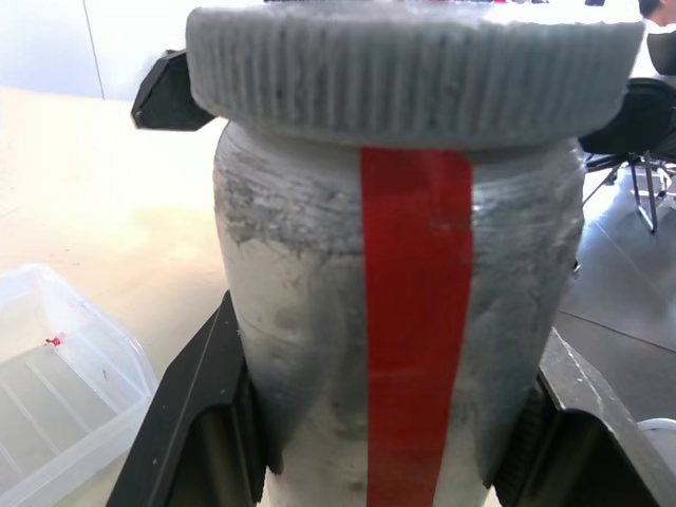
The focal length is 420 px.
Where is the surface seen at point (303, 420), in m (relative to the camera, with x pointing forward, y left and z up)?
(0.059, 0.005, -0.024)

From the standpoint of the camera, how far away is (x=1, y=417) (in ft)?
0.60

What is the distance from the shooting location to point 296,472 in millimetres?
66

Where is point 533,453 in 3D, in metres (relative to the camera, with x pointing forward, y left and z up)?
(0.061, -0.029, -0.029)

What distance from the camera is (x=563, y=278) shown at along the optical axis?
5.7 cm

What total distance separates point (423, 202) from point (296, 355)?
0.084ft

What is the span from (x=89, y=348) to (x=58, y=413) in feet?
0.13

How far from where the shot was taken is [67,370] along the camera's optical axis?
0.21m

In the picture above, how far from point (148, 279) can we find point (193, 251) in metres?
0.04

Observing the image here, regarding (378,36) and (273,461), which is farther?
(273,461)

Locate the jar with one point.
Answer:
(411,350)

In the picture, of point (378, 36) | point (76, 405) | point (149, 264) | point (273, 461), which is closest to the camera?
point (378, 36)

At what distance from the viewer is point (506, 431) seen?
0.06 meters

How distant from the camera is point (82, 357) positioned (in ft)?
0.70

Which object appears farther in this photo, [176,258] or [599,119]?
[176,258]

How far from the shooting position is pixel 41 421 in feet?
0.60

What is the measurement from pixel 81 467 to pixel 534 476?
0.551ft

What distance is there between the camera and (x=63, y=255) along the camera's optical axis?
0.958 ft
